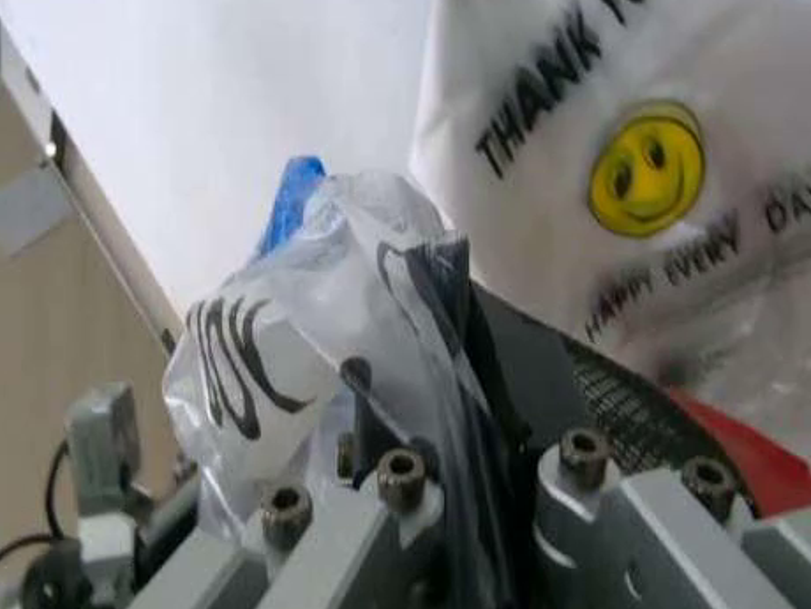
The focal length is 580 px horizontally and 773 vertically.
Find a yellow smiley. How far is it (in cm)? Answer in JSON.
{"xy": [647, 173], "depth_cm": 39.5}
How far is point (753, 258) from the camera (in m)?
0.35
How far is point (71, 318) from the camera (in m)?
2.11
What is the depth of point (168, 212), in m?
0.89
